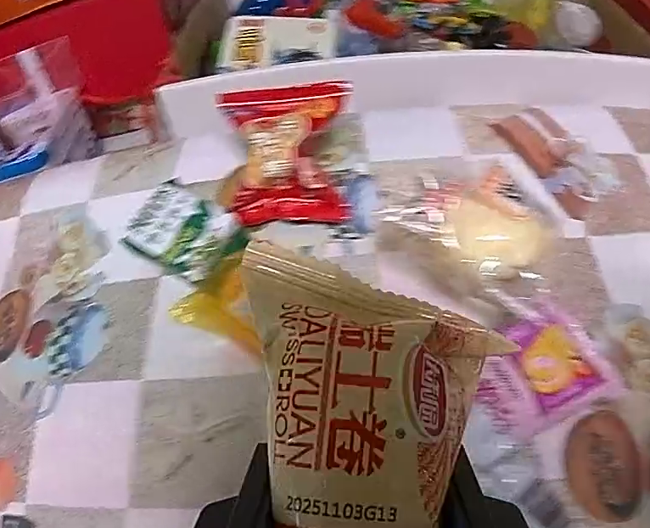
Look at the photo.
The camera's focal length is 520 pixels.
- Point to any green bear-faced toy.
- No green bear-faced toy in view, so I can't say.
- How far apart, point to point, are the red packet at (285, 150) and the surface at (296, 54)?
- The vector from the red packet at (285, 150) to the surface at (296, 54) has a length of 22.7 centimeters.
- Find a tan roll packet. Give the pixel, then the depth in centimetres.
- (361, 447), 9.0 centimeters
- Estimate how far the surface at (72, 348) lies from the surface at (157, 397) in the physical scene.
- The 3D distance between the surface at (157, 397) and the surface at (72, 348) comes to 6.8 centimeters.
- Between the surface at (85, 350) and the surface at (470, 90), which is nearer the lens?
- In this photo, of the surface at (470, 90) and the surface at (85, 350), the one closer to the camera is the surface at (85, 350).
